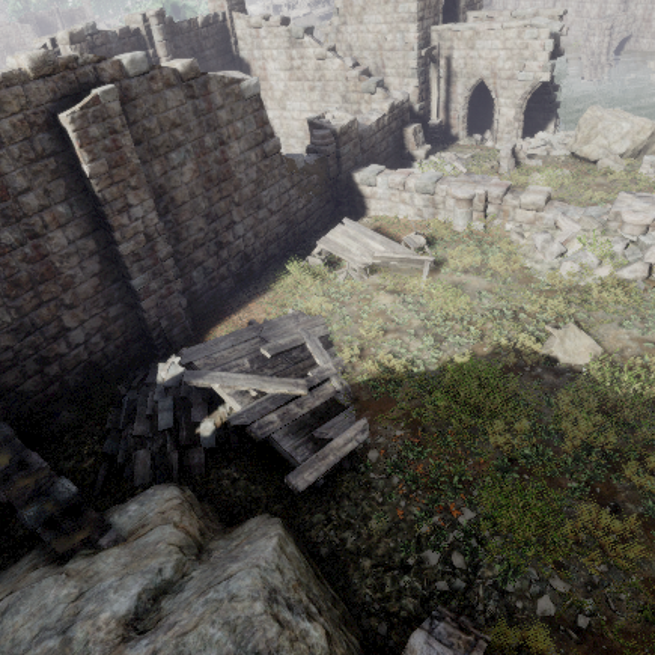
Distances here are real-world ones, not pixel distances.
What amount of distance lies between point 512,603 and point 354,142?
15146 millimetres

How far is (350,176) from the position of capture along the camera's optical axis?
17877 millimetres

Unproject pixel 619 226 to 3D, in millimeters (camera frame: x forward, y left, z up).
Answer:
(13514, -7906, 2802)

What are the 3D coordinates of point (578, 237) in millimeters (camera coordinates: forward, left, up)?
(13380, -6761, 2498)

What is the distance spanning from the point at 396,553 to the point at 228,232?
32.5ft

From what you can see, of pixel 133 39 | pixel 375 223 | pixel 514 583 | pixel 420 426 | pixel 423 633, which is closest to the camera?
pixel 423 633

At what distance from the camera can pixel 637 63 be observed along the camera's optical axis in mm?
40358

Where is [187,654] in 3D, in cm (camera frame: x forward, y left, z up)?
(542, 153, -350)

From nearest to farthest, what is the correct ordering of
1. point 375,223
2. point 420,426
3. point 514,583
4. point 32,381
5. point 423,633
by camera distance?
point 423,633 → point 514,583 → point 420,426 → point 32,381 → point 375,223

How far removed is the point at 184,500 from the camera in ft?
26.7

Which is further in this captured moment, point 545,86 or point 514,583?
point 545,86

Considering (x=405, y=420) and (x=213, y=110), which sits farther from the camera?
(x=213, y=110)

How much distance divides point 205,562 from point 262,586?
1262 millimetres

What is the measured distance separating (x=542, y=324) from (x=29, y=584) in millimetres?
10939

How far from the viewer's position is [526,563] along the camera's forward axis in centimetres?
750

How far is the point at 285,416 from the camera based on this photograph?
9.61 meters

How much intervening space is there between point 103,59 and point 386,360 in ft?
29.8

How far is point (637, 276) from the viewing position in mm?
12195

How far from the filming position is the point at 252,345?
440 inches

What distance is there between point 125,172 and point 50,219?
1931 millimetres

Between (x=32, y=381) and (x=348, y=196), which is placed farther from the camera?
(x=348, y=196)

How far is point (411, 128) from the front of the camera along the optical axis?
20716 mm

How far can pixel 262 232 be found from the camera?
51.0 ft
